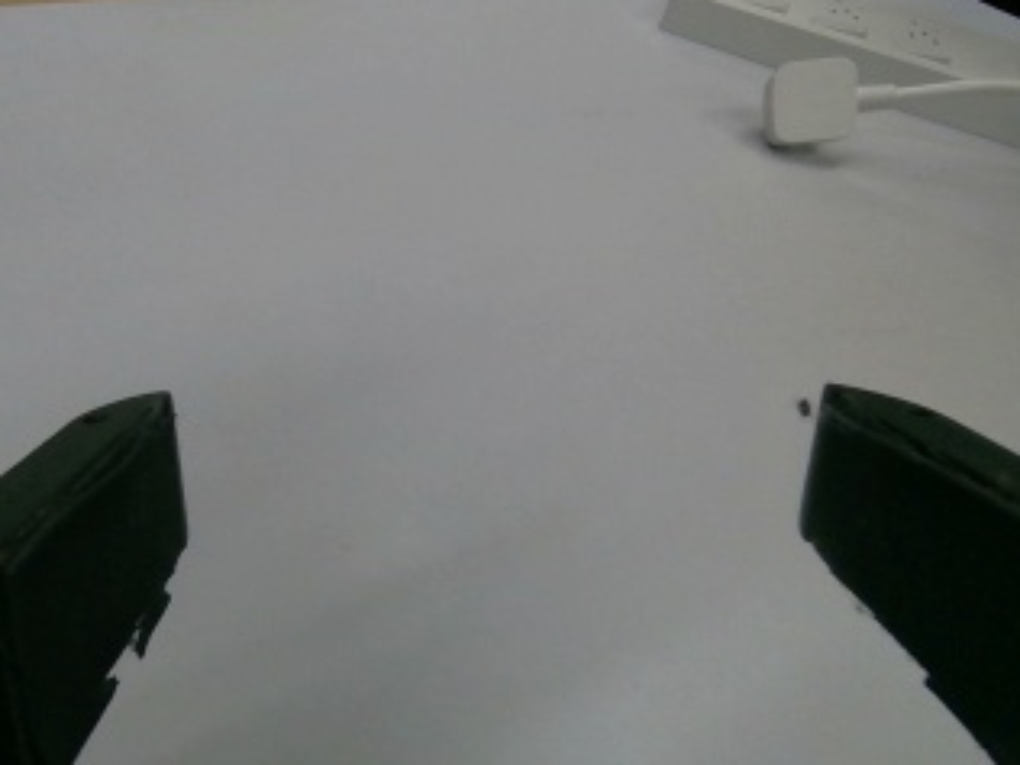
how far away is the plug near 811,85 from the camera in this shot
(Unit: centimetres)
31.7
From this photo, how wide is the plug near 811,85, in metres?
0.039
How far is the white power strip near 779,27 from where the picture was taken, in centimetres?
38.6
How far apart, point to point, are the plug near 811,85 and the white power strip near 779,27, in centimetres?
9.4
